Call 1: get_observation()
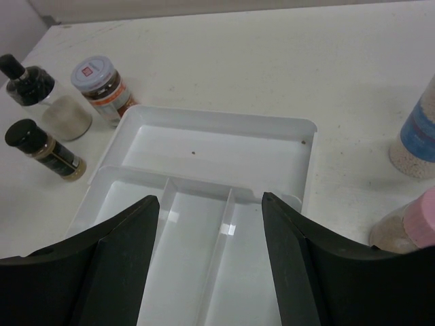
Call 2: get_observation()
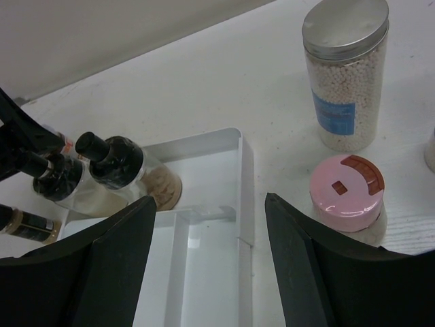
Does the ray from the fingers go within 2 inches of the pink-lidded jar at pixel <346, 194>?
No
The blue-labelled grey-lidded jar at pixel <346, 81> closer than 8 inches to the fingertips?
Yes
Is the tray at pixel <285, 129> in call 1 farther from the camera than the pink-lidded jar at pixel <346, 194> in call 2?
Yes
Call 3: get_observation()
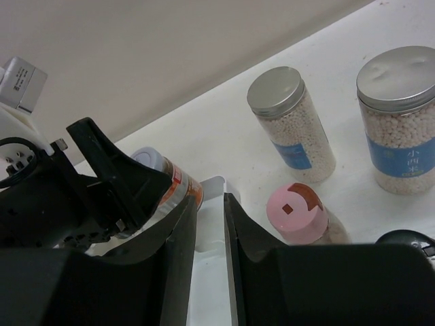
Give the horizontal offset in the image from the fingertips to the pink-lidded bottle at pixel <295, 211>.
Right: 2.8 inches
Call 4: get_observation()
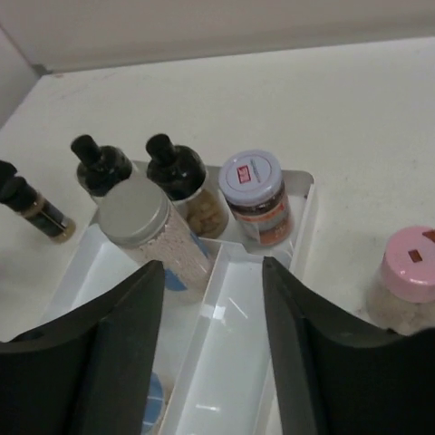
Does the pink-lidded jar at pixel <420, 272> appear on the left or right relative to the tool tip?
Right
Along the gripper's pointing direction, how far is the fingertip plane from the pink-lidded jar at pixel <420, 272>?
1.8 inches
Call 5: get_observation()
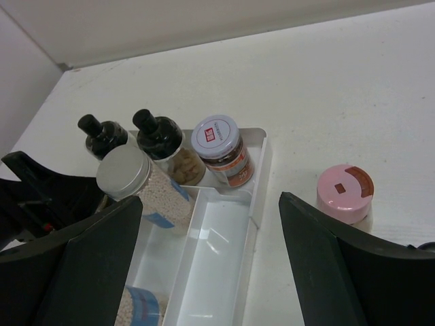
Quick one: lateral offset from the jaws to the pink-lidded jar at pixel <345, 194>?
Right: 4.6 inches
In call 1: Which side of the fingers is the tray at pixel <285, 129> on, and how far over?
Right: 3.6 inches
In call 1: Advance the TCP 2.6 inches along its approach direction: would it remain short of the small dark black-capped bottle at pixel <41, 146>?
Yes
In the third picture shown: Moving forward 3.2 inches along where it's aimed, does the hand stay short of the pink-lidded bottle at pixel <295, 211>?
No
